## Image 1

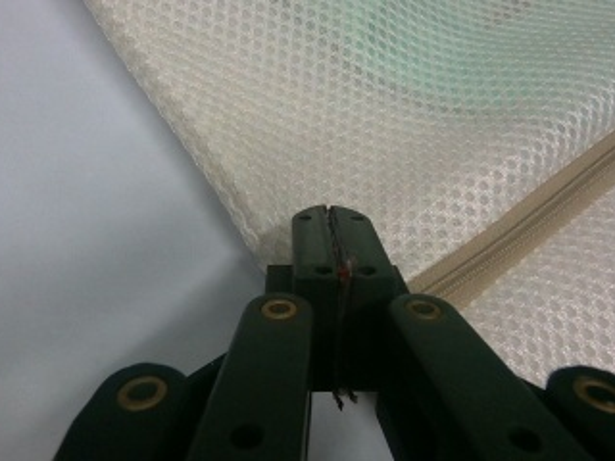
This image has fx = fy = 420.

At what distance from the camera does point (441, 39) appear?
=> 0.148 m
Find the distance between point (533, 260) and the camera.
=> 0.113 m
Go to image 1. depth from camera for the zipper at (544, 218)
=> 0.118 m
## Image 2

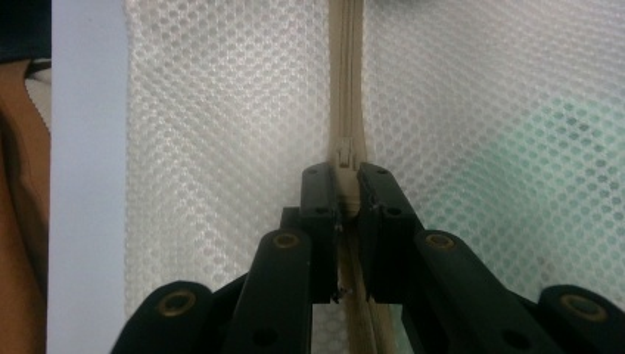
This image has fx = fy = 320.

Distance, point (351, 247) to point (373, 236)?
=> 0.019 m
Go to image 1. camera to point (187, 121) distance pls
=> 0.122 m
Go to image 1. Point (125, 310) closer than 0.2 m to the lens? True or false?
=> True
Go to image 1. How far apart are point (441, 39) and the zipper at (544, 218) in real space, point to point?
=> 0.073 m
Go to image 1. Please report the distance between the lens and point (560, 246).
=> 0.117 m
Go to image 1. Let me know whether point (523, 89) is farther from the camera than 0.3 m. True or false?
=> False
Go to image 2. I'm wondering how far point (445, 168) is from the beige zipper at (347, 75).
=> 0.050 m
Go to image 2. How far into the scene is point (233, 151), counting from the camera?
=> 0.118 m
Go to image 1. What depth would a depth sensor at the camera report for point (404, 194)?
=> 0.109 m
